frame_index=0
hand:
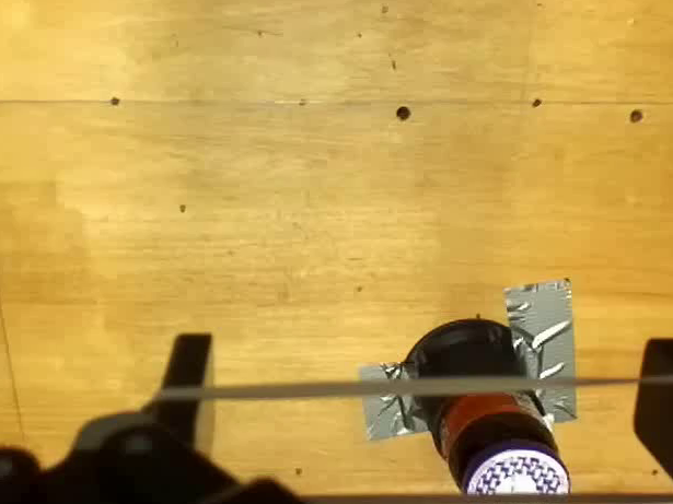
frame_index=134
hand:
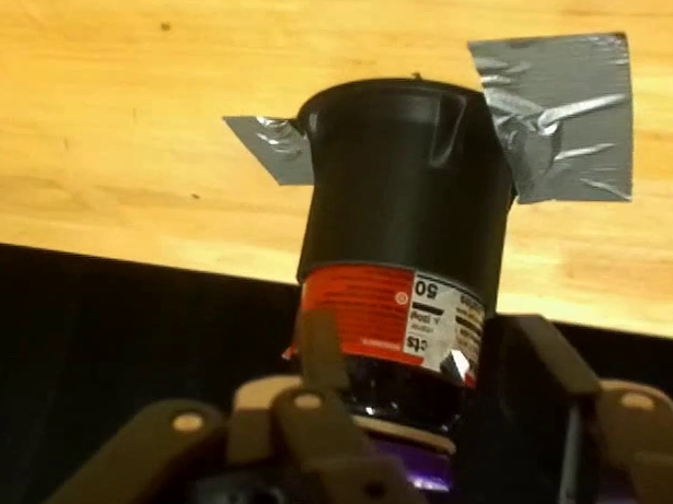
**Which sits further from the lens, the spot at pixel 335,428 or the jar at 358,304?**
The jar at 358,304

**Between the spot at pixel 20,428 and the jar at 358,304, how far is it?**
60.0 cm

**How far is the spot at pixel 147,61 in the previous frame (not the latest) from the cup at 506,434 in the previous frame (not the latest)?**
33.7 cm

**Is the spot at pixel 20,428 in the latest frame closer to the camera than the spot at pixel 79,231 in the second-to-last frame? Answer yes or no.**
No

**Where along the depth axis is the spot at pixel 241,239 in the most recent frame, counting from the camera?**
51.8 cm

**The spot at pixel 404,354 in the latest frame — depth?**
28.5 cm

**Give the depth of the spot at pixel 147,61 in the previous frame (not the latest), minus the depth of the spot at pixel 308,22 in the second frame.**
24.9 cm

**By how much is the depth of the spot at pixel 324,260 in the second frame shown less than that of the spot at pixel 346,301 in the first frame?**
30.3 cm

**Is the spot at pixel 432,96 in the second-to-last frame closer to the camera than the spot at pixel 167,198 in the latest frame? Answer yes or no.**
No

